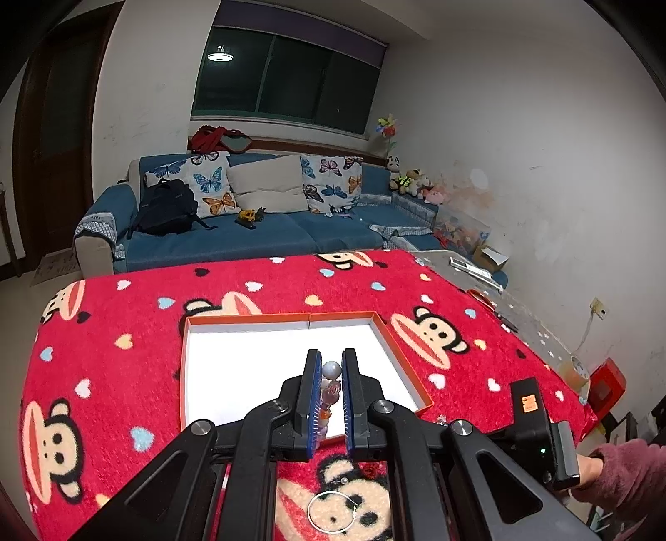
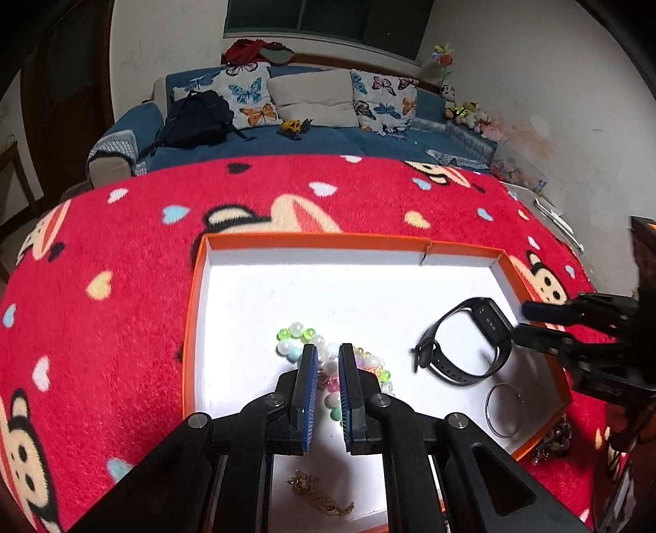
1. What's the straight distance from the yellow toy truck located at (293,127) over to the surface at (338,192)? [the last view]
1.14 m.
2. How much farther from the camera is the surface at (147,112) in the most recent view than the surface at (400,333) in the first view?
0.39 m.
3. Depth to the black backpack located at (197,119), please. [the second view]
0.88 m.
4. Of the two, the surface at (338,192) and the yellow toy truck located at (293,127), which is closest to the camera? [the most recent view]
The surface at (338,192).
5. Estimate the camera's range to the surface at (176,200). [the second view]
0.22 m.
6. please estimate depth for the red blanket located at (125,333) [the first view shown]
0.28 m.
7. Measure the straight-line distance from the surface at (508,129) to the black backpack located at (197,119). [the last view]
2.20 m.
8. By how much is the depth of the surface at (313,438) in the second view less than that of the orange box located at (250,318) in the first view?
0.22 m.
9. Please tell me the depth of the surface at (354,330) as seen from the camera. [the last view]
0.17 m.
